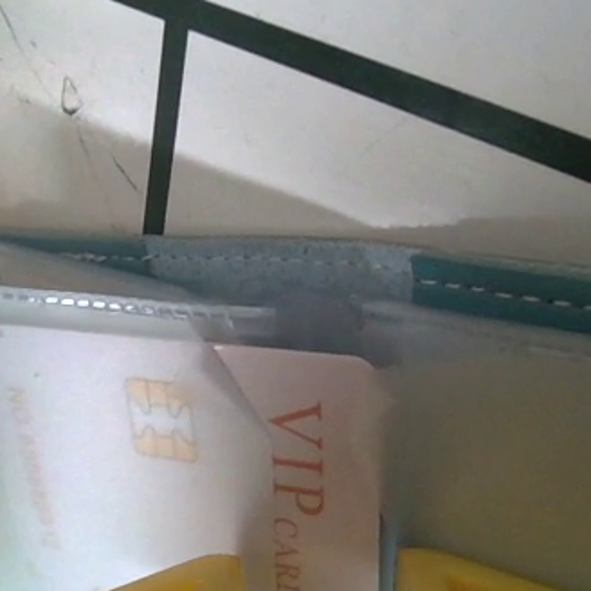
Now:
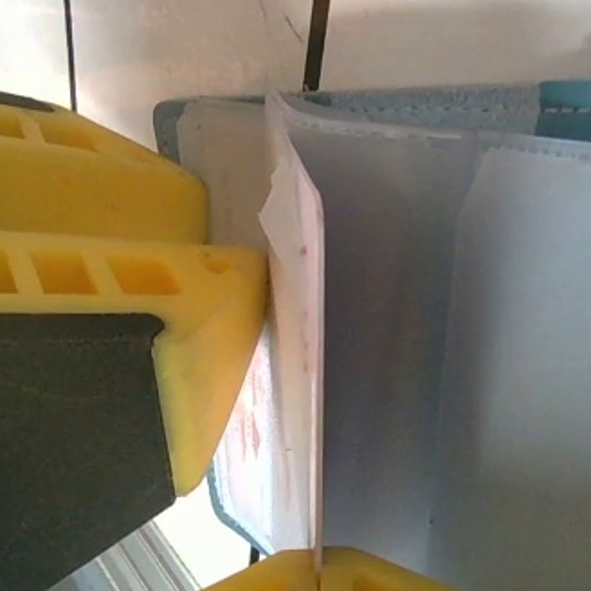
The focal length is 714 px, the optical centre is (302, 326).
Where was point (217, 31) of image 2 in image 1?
[21, 160]
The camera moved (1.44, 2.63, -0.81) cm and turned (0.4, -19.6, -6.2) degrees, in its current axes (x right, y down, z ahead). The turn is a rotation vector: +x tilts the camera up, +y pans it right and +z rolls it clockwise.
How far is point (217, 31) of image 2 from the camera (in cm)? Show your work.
Same point in image 1: (21, 160)
Lens distortion: small
Without the rotation = (21, 160) rotated by (-0.4, 19.6, 6.2) degrees = (296, 161)
Parallax in y = 161 - 31 = 130 px
Pixels from centre = 161 - 326 = -165 px
Depth = (focal length · move down - pixels from centre · move ahead) / parallax = (714 · 2.63 - (-165) · (-0.81)) / 130 = (1877.82 - 133.65) / 130 = 1744.17 / 130 = 13.4 cm
